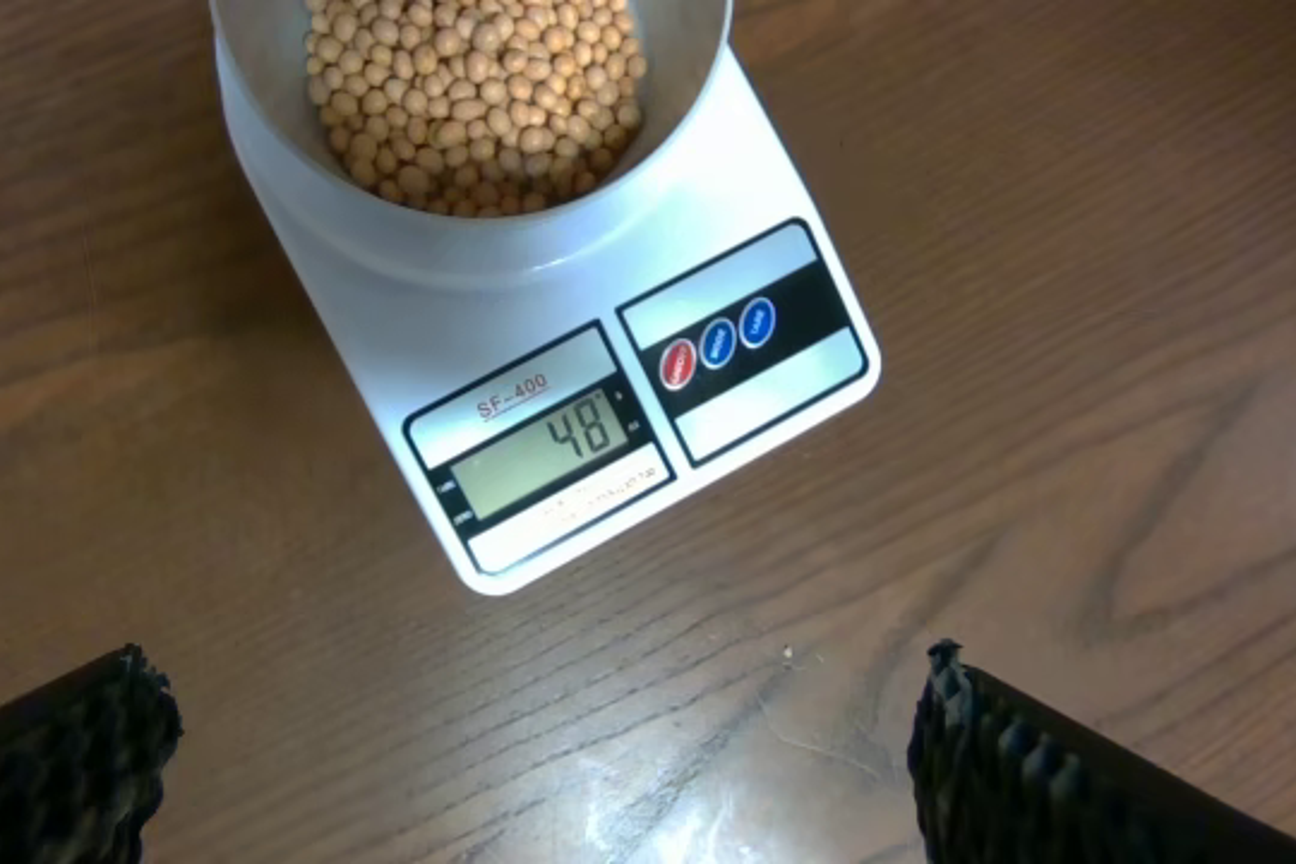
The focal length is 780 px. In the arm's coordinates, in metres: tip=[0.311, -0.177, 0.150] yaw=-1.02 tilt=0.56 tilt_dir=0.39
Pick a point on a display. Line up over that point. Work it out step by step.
Display: pixel (572, 435)
Going straight down, the gripper lands at: (499, 587)
Offset right in the picture ≈ 0.021 m
Offset up in the picture ≈ 0.046 m
Picture right, in the arm's axes = (cos(yaw), sin(yaw)) = (cos(-1.02), sin(-1.02)) = (0.523, -0.852)
Picture up, in the arm's axes = (-sin(yaw), cos(yaw)) = (0.852, 0.523)
Move = offset right × picture right + offset up × picture up = 0.021 × (0.523, -0.852) + 0.046 × (0.852, 0.523) = (0.050, 0.006) m
Goal = tip + move = (0.311, -0.177) + (0.050, 0.006) = (0.361, -0.171) m
Length of the move = √(0.050² + 0.006²) = 0.050 m
Lined up before moving (within 0.02 m)? 0.050 ≥ 0.02, so no
